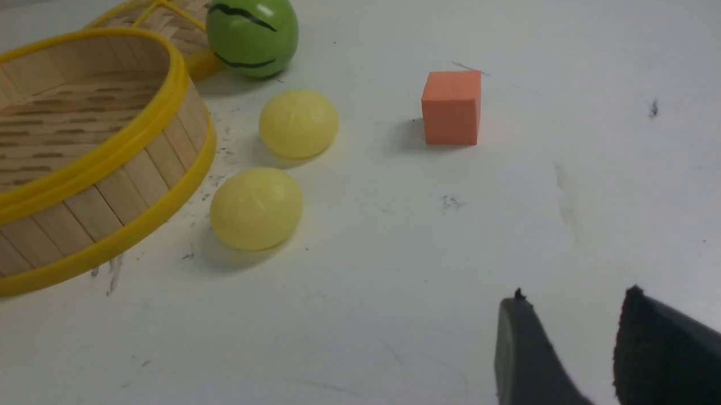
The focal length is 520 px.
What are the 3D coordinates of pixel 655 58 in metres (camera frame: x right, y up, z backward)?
(0.208, 0.102, -0.365)

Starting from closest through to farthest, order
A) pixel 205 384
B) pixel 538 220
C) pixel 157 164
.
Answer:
pixel 205 384, pixel 538 220, pixel 157 164

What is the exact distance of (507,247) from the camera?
27.5cm

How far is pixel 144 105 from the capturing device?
0.41 metres

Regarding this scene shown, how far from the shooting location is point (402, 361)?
9.45 inches

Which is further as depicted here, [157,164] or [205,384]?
[157,164]

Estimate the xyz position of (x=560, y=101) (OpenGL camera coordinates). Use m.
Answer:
(0.136, 0.069, -0.353)

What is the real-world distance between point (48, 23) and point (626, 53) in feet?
2.23

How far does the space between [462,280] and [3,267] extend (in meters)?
0.27

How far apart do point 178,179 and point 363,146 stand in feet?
0.41

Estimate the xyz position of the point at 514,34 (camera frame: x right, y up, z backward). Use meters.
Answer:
(0.126, 0.138, -0.427)

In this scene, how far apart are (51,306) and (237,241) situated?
0.400 feet

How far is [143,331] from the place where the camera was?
0.933ft

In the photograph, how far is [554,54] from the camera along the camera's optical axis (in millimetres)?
395

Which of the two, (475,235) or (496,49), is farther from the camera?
(496,49)

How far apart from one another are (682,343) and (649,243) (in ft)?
0.63

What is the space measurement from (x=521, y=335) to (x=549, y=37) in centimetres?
37.6

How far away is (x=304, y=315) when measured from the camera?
270 millimetres

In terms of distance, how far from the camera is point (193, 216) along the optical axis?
34.6 cm

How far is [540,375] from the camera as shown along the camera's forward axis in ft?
0.28

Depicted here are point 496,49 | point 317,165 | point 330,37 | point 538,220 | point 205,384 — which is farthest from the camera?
point 330,37

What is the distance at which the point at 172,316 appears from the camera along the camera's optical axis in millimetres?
288

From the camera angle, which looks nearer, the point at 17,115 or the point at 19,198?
the point at 19,198
